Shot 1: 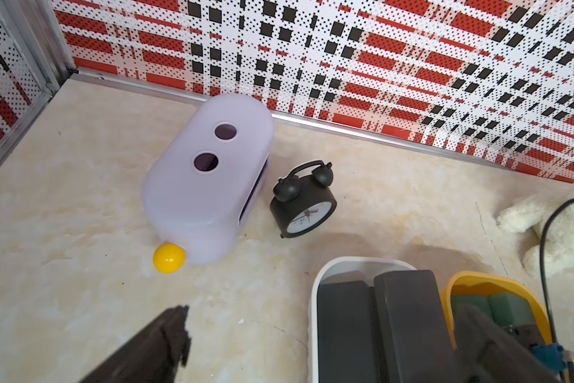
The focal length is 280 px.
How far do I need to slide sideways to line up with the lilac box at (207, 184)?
For the lilac box at (207, 184): 0.12 m left.
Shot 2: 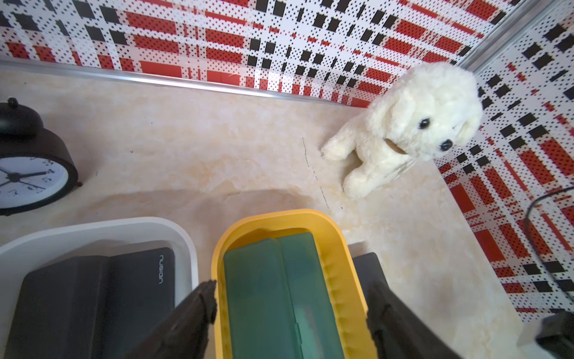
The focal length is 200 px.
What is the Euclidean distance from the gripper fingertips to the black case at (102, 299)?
It measures 0.20 m.
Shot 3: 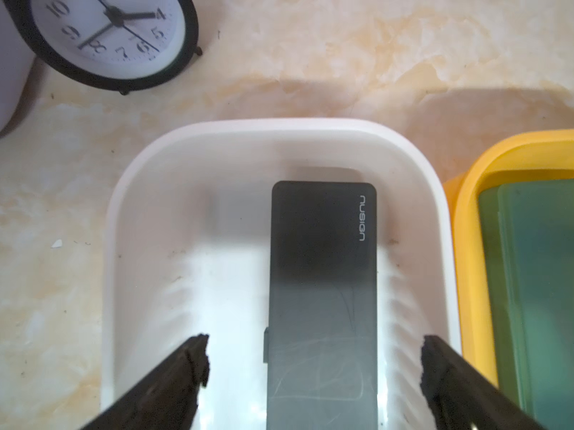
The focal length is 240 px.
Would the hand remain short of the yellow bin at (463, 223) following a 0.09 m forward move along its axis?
No
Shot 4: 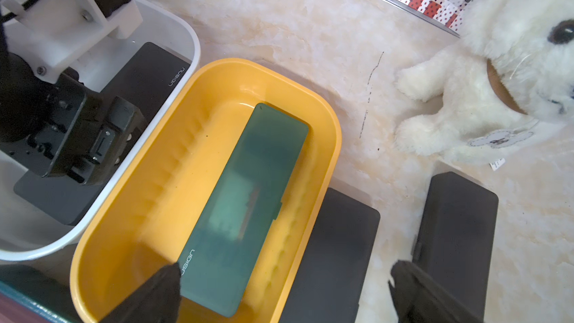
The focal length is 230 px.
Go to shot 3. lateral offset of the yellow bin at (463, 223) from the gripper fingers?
It's 0.07 m right.
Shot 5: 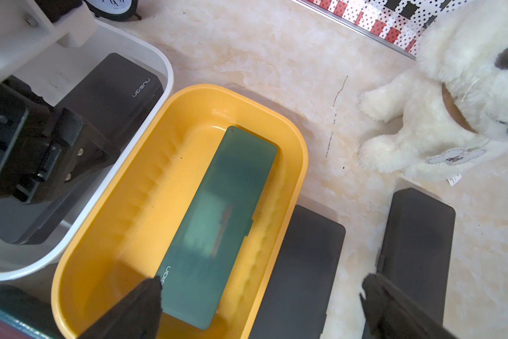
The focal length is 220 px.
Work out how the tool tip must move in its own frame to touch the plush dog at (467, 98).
Go 0.18 m right, 0.06 m up and 0.13 m forward.
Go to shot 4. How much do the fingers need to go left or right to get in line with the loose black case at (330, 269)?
Just about 0.05 m right.
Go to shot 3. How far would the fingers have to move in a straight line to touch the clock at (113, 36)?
My estimate: 0.20 m.
